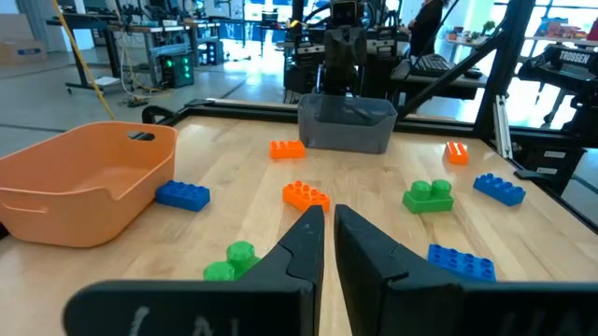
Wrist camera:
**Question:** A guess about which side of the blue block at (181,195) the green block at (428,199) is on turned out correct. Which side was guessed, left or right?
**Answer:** right

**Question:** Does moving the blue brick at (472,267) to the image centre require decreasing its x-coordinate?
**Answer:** yes

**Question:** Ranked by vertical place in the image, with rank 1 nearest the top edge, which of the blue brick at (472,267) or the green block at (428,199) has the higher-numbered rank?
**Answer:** the blue brick

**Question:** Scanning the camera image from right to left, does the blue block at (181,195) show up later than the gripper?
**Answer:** yes

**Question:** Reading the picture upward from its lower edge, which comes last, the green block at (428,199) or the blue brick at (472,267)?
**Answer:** the green block

